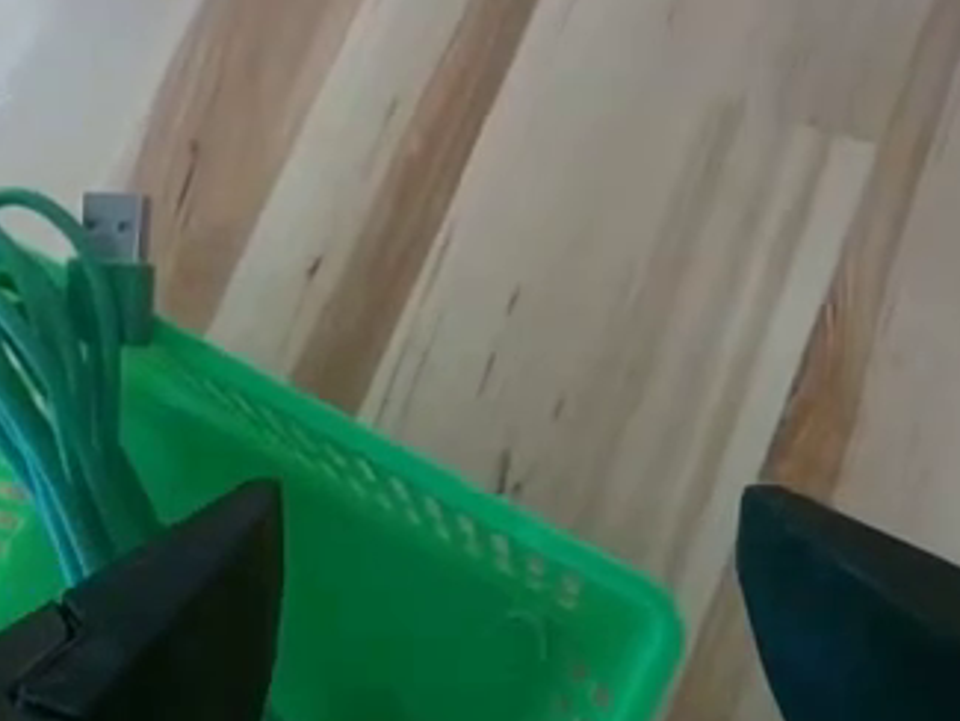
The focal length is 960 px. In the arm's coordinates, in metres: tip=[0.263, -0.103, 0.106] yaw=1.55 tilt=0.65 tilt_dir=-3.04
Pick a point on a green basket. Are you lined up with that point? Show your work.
Green basket: at (482, 642)
Where the gripper would land if lowered straight down: (515, 597)
Gap right in the image ≈ -0.008 m
Gap up in the image ≈ -0.008 m
Image right, in the arm's axes = (cos(yaw), sin(yaw)) = (cos(1.55), sin(1.55)) = (0.021, 1.000)
Image up, in the arm's axes = (-sin(yaw), cos(yaw)) = (-1.000, 0.021)
Move = gap right × image right + gap up × image up = -0.008 × (0.021, 1.000) + (-0.008) × (-1.000, 0.021) = (0.008, -0.008) m
Goal = tip + move = (0.263, -0.103) + (0.008, -0.008) = (0.271, -0.111) m
Length of the move = √(0.008² + (-0.008)²) = 0.011 m
Lined up (within 0.02 m)? 0.011 < 0.02, so yes
